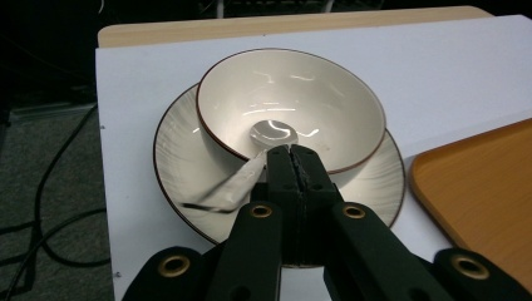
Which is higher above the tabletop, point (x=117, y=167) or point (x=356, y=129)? Point (x=356, y=129).
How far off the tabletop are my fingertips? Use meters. ~0.091 m.
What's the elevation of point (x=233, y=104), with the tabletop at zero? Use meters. ~0.048 m.
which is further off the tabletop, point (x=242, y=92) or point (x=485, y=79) Point (x=242, y=92).
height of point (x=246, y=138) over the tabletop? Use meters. ~0.029 m.
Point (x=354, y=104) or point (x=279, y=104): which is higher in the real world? Point (x=354, y=104).
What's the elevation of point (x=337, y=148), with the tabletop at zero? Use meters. ~0.036 m.
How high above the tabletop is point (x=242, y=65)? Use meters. ~0.070 m.
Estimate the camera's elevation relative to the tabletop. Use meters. ~0.181 m.
